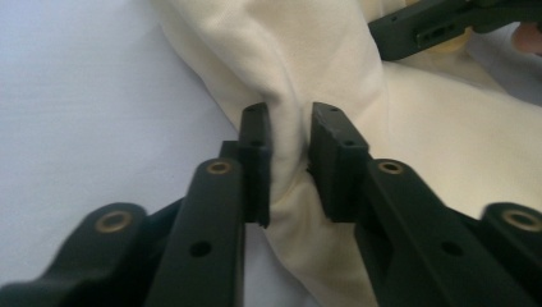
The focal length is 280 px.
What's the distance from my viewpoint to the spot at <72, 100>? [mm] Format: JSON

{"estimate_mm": 108}

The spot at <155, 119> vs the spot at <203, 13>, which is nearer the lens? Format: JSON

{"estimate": "spot at <203, 13>"}

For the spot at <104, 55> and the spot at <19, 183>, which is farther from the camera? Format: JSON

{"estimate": "spot at <104, 55>"}

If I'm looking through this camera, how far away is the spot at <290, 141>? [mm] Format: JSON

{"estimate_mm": 97}

